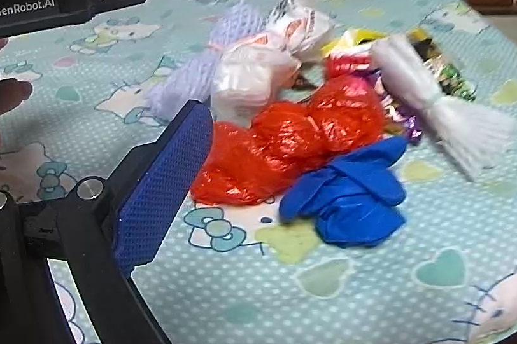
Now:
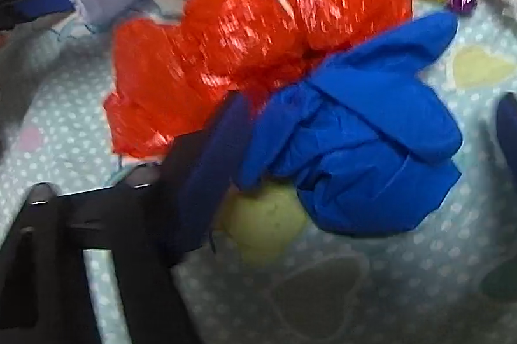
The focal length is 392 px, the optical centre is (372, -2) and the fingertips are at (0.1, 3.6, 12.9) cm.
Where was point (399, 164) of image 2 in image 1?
[374, 205]
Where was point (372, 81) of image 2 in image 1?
[362, 166]
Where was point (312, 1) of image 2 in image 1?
[331, 126]
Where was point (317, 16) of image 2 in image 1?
[333, 134]
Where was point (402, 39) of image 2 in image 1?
[377, 150]
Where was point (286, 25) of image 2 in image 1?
[315, 136]
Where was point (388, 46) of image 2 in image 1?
[370, 153]
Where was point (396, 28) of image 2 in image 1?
[374, 144]
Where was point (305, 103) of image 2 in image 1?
[327, 174]
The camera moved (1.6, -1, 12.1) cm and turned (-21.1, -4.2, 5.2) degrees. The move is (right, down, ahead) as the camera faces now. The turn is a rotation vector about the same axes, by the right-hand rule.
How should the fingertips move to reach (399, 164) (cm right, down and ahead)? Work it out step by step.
In image 1: (374, 205)
Lens distortion: too large to triangulate
Estimated depth ≈ 10.1 cm
Right of the camera ≈ 0.7 cm
Down from the camera ≈ 4.6 cm
From the fingertips = (right, down, depth) - fingertips = (0.7, 4.6, 10.1) - (0.1, 3.6, 12.9) = (0.6, 1.0, -2.8) cm
Between the fingers? maybe
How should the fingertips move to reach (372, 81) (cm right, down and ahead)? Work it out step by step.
In image 1: (362, 166)
Lens distortion: too large to triangulate
Estimated depth ≈ 11.3 cm
Right of the camera = (x - centre x) × depth / focal length = (372 - 372) × 11.3 / 392 = 0.0 cm
Down from the camera = (y - centre y) × depth / focal length = (81 - (-2)) × 11.3 / 392 = 2.4 cm
From the fingertips = (right, down, depth) - fingertips = (0.0, 2.4, 11.3) - (0.1, 3.6, 12.9) = (-0.1, -1.2, -1.6) cm
Between the fingers? maybe
